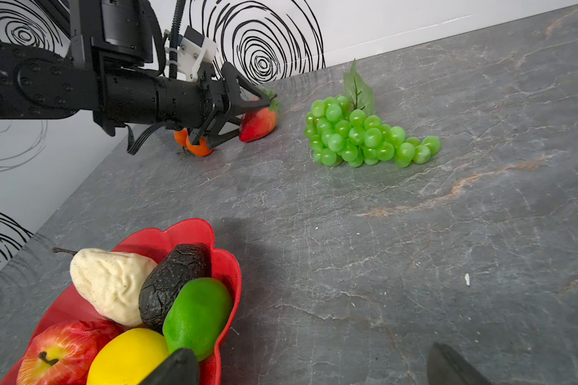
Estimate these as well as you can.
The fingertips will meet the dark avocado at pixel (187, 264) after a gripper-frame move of 11.5 cm left, 7.0 cm down and 14.0 cm forward.
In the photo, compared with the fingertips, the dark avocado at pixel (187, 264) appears higher.
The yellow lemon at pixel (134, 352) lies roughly 17.6 cm from the fingertips.
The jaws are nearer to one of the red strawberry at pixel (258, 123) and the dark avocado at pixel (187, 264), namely the dark avocado.
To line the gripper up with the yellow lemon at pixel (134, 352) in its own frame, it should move 13.1 cm left and 9.3 cm down.
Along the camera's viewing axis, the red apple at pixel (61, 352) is 21.8 cm out.
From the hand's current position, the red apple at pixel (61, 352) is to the left.
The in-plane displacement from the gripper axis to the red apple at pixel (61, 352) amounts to 20.5 cm left and 11.1 cm down.
